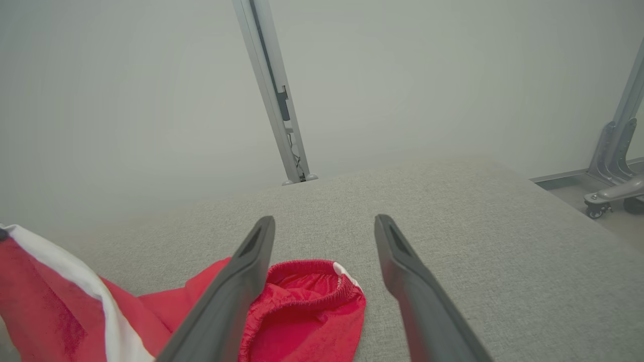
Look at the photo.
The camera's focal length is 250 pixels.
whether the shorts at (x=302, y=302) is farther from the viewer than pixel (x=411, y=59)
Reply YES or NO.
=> NO
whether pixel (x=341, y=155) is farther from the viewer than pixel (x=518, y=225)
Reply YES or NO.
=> YES
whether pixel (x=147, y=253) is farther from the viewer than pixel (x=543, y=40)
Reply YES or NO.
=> NO
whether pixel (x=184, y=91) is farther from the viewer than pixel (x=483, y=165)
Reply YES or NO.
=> YES
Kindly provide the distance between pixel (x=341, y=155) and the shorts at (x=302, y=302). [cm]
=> 60.4
